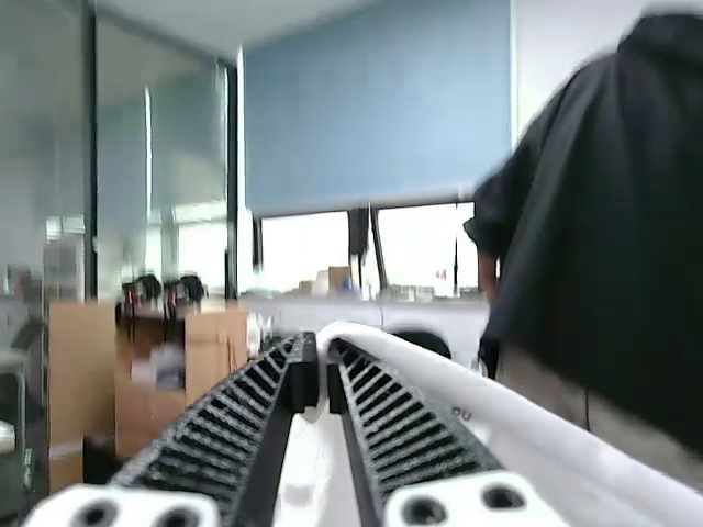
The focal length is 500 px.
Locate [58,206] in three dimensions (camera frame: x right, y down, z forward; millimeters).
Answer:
(-1473, -273, 2650)

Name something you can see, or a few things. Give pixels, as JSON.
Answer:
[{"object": "white shirt", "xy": [516, 434]}]

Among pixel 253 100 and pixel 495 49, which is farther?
pixel 253 100

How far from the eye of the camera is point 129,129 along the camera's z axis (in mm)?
2985

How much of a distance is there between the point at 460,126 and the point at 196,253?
174.7 cm

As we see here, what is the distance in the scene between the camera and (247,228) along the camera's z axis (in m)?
3.145

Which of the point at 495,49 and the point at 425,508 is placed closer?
the point at 425,508

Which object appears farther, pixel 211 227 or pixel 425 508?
pixel 211 227

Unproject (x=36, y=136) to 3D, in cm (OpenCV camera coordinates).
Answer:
(-157.5, -63.8, 262.4)

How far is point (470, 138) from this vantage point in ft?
7.468

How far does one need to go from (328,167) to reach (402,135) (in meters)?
0.469

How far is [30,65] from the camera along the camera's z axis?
2.634 metres

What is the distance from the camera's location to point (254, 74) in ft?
10.425

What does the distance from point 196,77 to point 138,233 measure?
1128 mm

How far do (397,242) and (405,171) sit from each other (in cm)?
35.0

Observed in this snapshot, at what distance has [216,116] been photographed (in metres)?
3.348

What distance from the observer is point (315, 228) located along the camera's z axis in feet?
9.266

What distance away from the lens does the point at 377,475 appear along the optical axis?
0.264ft
